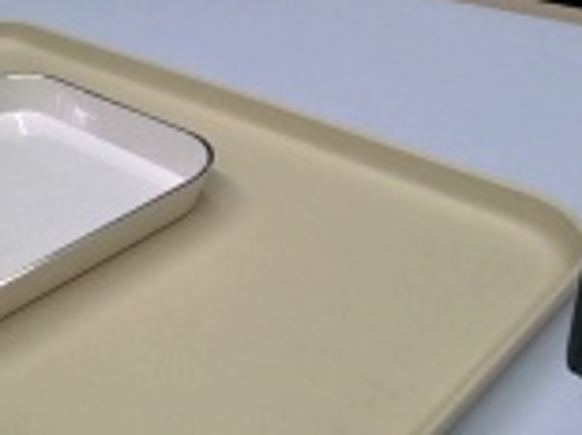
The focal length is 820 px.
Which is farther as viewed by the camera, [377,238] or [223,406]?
[377,238]

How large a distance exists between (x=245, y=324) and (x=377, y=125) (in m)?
0.158

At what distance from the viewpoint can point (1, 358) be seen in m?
0.250

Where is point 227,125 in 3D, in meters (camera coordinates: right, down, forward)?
(-0.031, -0.043, 0.381)

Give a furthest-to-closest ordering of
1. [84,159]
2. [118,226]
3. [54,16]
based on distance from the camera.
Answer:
[54,16] > [84,159] > [118,226]

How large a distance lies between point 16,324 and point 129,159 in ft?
0.367

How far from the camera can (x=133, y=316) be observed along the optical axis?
0.878 feet

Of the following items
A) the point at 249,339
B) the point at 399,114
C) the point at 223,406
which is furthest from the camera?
the point at 399,114

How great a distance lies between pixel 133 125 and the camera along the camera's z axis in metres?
0.356

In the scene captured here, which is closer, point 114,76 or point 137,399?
point 137,399

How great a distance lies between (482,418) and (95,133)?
8.56 inches

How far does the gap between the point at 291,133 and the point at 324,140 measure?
0.057 feet

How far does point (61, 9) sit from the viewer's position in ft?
1.782

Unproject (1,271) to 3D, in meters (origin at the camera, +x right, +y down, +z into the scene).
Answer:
(-0.105, 0.020, 0.286)

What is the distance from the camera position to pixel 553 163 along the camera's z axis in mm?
364

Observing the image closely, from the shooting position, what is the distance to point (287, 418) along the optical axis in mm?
234

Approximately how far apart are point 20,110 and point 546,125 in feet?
0.822

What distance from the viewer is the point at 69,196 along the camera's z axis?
329 millimetres

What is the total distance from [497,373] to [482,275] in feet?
0.185

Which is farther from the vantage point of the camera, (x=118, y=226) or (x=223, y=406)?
(x=118, y=226)

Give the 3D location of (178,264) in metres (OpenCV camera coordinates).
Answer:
(-0.041, 0.017, 0.293)

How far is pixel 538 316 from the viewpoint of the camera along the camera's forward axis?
25.7 centimetres

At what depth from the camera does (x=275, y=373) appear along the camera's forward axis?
24.9 cm
